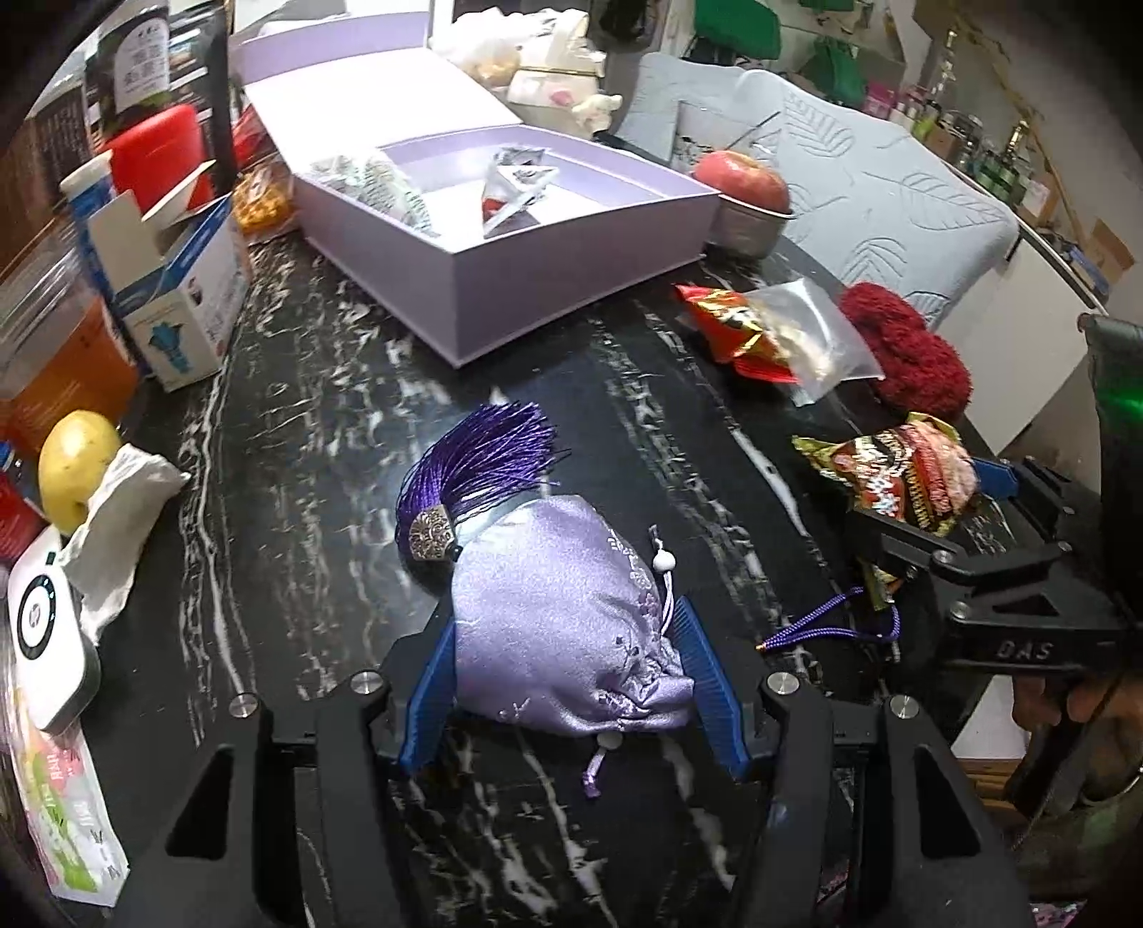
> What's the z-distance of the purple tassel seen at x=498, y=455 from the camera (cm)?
16.1
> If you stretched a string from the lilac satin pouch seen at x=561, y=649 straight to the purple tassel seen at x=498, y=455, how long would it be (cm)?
8.6
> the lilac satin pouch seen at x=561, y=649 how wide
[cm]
5.1
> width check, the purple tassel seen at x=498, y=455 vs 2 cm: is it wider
yes
